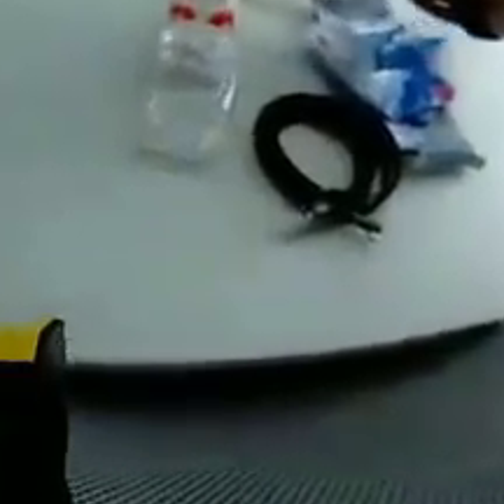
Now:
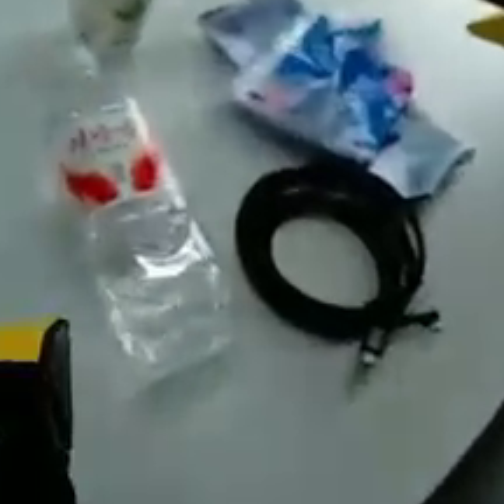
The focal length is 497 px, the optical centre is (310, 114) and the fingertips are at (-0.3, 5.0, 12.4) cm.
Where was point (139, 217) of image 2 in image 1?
[199, 47]
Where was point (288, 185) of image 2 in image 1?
[316, 103]
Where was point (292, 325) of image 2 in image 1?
[270, 181]
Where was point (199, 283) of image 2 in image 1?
[215, 106]
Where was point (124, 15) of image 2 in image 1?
out of view
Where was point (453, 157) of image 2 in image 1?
[462, 153]
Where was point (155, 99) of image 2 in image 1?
[252, 19]
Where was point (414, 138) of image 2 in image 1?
[437, 134]
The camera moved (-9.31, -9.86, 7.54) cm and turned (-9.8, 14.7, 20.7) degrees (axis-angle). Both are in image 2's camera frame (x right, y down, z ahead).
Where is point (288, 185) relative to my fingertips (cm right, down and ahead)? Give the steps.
Match in image 1: (316, 103)
Lens distortion: small
Without the rotation = (316, 103) rotated by (9.8, -14.7, -20.7) degrees = (167, 39)
Shift in y = 39 − 185 = -146 px
Pixels from centre = 39 − 114 = -75 px
Depth = (focal length × move down − pixels from centre × move ahead) / shift = (497 × (-9.86) − (-75) × 7.54) / (-146) = (-4900.42 − (-565.5)) / (-146) = -4334.92 / (-146) = 29.7 cm
Right of the camera = (x − centre x) × depth / focal length = (288 − 310) × 29.7 / 497 = -1.3 cm
Down from the camera = (y − centre y) × depth / focal length = (185 − 114) × 29.7 / 497 = 4.2 cm
From the fingertips = (right, down, depth) − fingertips = (-1.3, 4.2, 29.7) − (-0.3, 5.0, 12.4) = (-1.0, -0.8, 17.3) cm
If I closed now, would that point be between the fingertips? no
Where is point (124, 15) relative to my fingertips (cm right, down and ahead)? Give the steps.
Match in image 1: out of view, so can't triangulate
Depth by eye ≈ 29.2 cm
Right of the camera ≈ -11.6 cm
Down from the camera ≈ -6.2 cm
From the fingertips = (right, down, depth) − fingertips = (-11.6, -6.2, 29.2) − (-0.3, 5.0, 12.4) = (-11.3, -11.2, 16.8) cm
If I closed now, would that point be between the fingertips? no
